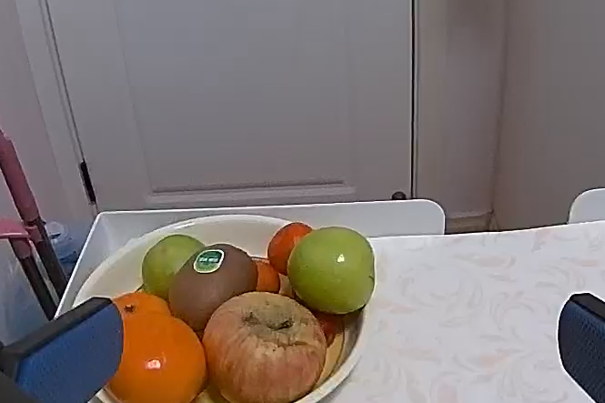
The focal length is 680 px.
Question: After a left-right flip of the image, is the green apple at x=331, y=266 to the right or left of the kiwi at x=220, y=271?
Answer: Left.

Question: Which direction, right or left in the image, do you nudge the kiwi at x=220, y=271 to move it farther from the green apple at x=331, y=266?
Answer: Left.

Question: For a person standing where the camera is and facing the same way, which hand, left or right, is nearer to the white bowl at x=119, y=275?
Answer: Left.

